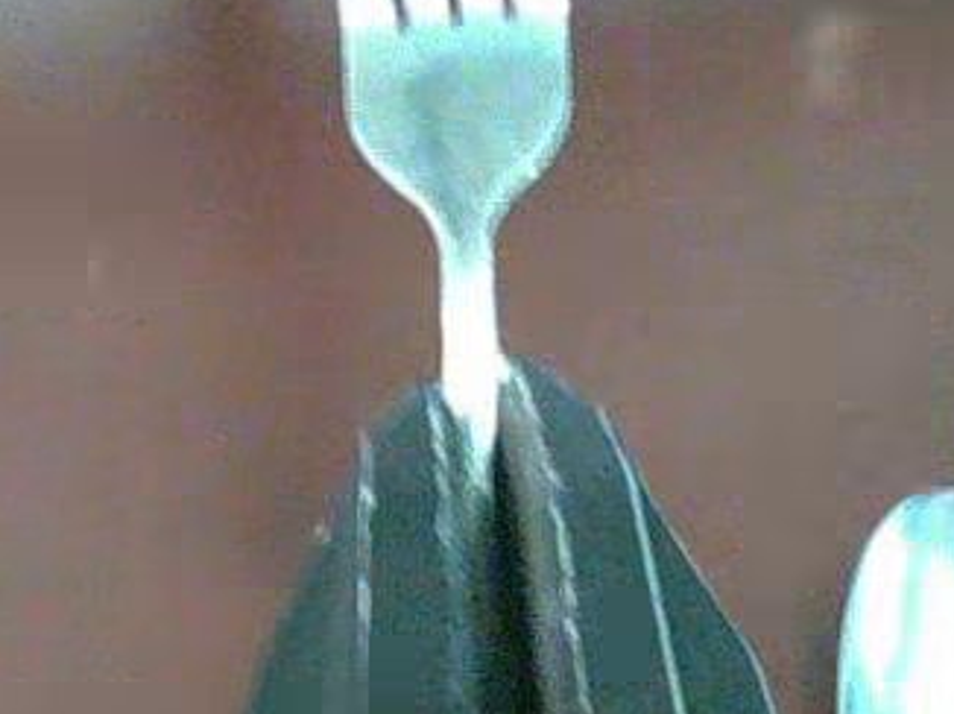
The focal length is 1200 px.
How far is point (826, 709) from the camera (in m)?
0.202
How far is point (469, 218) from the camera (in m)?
0.115
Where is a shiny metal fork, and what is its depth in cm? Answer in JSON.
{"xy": [457, 98], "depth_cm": 11.8}
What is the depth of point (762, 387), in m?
0.257
